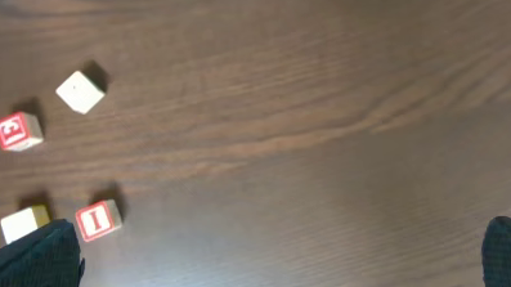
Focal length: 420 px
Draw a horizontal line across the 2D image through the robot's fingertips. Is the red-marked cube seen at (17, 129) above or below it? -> Above
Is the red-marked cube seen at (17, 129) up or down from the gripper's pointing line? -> Down
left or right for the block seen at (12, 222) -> Left
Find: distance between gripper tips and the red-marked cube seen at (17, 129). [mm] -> 418 mm
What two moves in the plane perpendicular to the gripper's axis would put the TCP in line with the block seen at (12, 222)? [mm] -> 259 mm left, then 208 mm down
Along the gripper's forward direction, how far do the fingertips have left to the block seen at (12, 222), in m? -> 0.24 m
